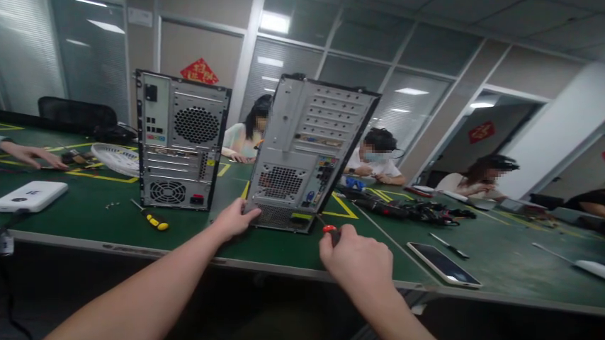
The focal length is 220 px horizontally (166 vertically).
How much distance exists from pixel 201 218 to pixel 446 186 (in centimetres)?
198.9

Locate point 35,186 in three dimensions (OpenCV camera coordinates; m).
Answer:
(-0.576, 0.037, 0.396)

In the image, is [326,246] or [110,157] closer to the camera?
[326,246]

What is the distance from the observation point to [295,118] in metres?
0.442

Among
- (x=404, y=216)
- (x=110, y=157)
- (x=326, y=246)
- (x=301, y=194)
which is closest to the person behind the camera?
(x=326, y=246)

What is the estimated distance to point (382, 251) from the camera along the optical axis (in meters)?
0.308

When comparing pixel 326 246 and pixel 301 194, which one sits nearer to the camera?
pixel 326 246

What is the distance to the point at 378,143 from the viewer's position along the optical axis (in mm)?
1599

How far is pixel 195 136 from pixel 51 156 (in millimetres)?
509

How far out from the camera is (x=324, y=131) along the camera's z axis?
0.466 m

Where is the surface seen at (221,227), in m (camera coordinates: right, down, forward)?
(-0.147, 0.138, 0.374)

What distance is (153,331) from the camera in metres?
0.164

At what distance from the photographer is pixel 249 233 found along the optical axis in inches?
19.75

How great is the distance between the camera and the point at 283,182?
0.486m

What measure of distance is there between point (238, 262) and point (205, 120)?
379mm

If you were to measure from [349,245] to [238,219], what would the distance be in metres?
0.223

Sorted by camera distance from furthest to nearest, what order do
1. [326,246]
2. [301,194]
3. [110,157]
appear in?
[110,157]
[301,194]
[326,246]

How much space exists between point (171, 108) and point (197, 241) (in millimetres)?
341

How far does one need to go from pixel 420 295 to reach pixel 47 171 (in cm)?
109.4

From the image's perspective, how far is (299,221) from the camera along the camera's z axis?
0.532 meters

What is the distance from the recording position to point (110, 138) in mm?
1049

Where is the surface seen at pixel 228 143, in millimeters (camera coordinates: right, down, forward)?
(-507, -234, 1534)
